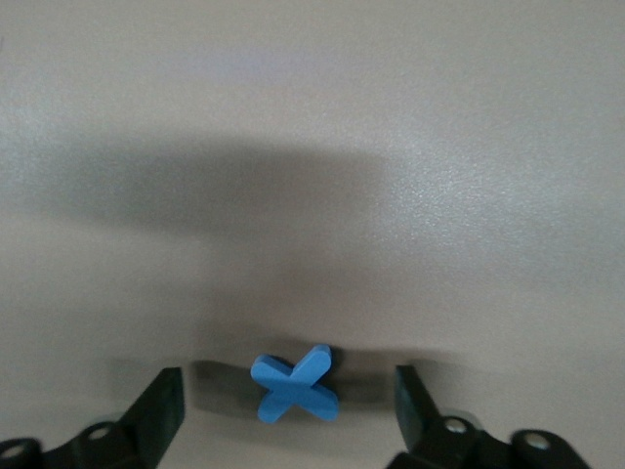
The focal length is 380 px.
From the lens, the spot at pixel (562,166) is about 13.9 centimetres away.
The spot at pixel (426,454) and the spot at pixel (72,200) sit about 14.7 centimetres from each other.
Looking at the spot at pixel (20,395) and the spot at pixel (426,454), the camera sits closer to the spot at pixel (426,454).
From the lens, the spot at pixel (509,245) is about 14.3 centimetres away.
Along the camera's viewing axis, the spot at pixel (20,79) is 13.8 centimetres out.
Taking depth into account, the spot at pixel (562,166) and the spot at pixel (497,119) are 3.0 centimetres apart.
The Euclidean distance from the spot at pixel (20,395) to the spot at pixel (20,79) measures 12.5 centimetres.
